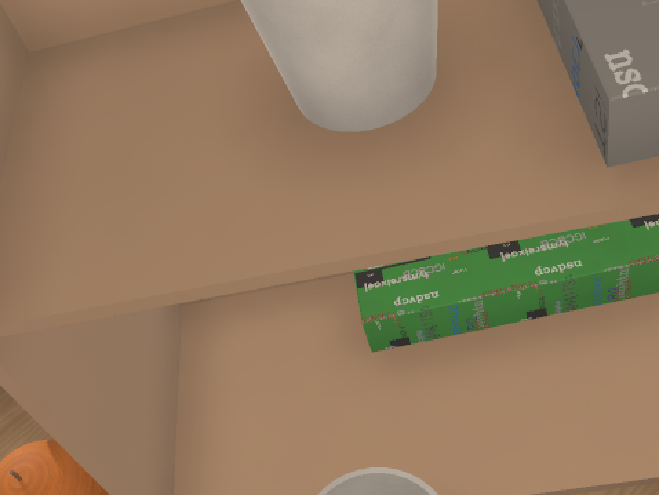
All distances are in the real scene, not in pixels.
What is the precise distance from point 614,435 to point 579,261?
10.5 centimetres

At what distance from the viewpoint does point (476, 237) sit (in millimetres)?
325

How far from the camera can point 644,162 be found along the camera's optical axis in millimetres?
328

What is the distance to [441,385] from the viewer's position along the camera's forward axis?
55.5 cm

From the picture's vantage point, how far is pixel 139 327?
1.787 ft

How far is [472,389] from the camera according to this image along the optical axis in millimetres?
549

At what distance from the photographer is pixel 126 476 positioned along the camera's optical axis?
478mm

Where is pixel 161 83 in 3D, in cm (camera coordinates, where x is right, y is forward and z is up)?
(-7.9, 41.9, 7.8)

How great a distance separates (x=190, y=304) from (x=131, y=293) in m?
0.299

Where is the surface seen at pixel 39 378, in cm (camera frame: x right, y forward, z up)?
(-13.3, 40.0, -6.0)

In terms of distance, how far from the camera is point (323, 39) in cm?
32.4

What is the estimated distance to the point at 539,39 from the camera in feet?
1.247

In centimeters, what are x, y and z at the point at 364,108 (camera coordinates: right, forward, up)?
(1.4, 35.7, 5.5)

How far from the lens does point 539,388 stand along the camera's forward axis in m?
0.541
